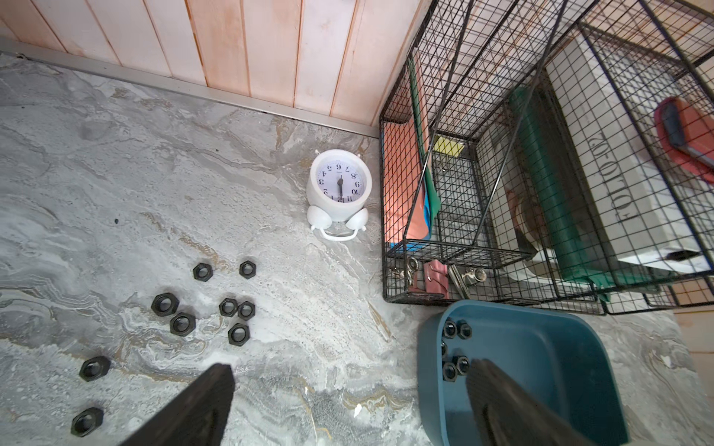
- To tow the black nut at [90, 419] over to the white alarm clock, which way should the robot drag it, right or left?
- Right
- If the black nut at [90, 419] and the white alarm clock traded places, would the white alarm clock then be on the left or right of the black nut at [90, 419] in the photo?
- Left
